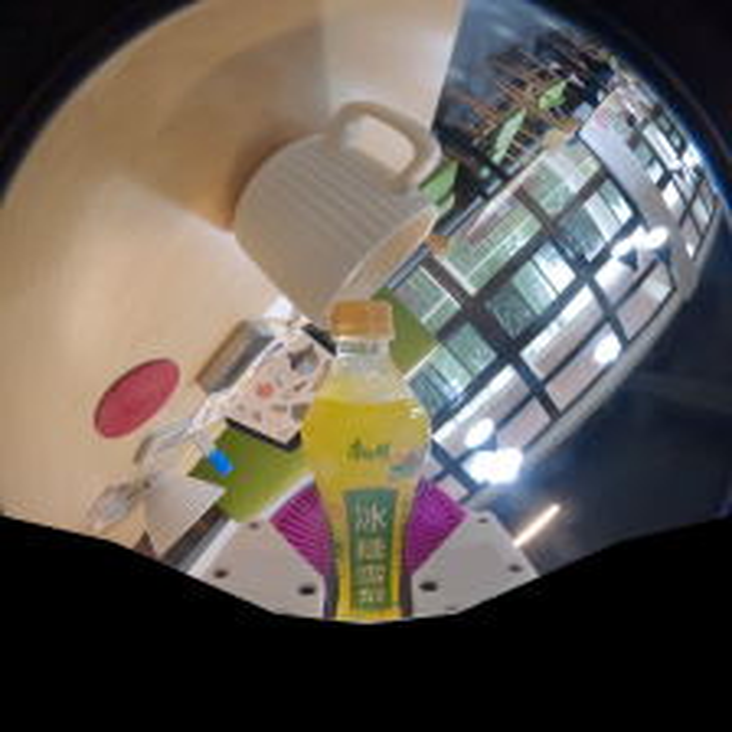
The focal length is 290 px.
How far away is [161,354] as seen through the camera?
165mm

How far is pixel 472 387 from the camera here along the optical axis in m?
2.884

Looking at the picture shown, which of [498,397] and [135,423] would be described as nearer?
[135,423]

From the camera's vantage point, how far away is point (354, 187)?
0.326 feet

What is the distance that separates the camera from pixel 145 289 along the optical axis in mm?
108

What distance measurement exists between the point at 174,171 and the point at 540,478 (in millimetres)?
3493

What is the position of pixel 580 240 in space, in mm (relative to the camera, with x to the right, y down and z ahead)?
(2389, -1398, 2284)

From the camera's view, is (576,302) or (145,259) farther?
(576,302)

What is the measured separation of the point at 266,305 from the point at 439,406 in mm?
2886

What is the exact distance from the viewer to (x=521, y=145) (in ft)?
5.138

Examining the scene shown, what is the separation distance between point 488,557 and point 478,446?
2.434 metres

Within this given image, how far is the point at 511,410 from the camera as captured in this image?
2.846m

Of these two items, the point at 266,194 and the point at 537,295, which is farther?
the point at 537,295

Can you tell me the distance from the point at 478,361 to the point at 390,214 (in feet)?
9.772

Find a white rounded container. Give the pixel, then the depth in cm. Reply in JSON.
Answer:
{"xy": [338, 181], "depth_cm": 9.9}

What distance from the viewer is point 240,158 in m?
0.093

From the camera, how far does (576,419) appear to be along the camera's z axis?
2.548 metres

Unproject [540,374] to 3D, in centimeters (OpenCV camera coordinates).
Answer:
(190.3, 10.7, 272.8)
